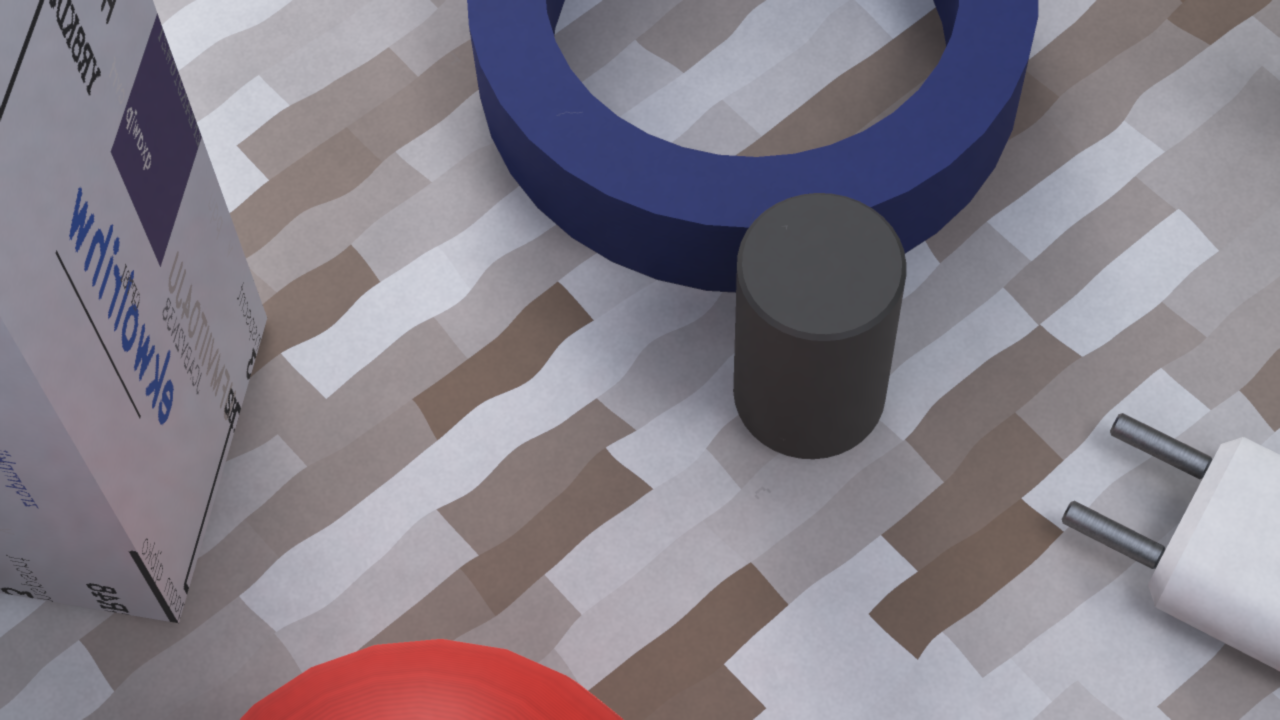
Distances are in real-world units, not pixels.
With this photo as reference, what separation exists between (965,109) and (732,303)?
54 mm

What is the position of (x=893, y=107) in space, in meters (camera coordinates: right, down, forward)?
(0.048, -0.048, 0.436)

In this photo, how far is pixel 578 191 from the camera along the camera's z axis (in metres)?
0.407

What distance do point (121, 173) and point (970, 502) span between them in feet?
0.519

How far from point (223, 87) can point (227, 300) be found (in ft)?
0.219

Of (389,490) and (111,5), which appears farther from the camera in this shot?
(389,490)

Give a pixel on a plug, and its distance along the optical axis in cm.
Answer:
(1209, 541), 37.9 cm

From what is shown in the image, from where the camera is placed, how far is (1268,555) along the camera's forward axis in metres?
0.378

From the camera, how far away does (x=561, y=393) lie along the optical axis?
1.348ft

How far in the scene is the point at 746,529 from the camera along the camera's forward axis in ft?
1.307

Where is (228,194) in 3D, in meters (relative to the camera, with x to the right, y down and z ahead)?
(-0.077, -0.031, 0.431)

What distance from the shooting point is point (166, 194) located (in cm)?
35.0

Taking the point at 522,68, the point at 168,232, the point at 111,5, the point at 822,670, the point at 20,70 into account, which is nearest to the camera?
the point at 20,70

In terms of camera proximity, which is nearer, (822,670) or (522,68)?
(822,670)

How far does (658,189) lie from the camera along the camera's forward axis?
0.402 metres

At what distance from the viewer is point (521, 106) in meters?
0.410

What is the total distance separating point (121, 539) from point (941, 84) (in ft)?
0.536

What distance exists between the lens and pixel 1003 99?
0.408 metres
